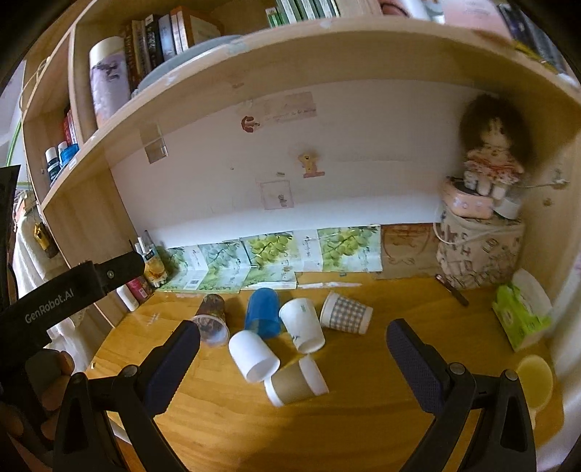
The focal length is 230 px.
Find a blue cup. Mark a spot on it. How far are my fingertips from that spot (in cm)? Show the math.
Where the fingertips would meet: pixel (295, 318), depth ~ 12.9 cm
Blue cup: pixel (263, 314), depth ~ 41.8 cm
Ahead = object depth - fingertip depth = 41.8 - 12.9 = 28.9 cm
Right of the fingertips ~ -5.9 cm
Down from the fingertips ~ 7.5 cm
Total distance = sqrt(ahead**2 + right**2 + down**2) = sqrt(28.9**2 + (-5.9)**2 + 7.5**2) = 30.4 cm
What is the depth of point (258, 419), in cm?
29.4
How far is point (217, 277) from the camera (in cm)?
65.8
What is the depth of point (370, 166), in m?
0.441
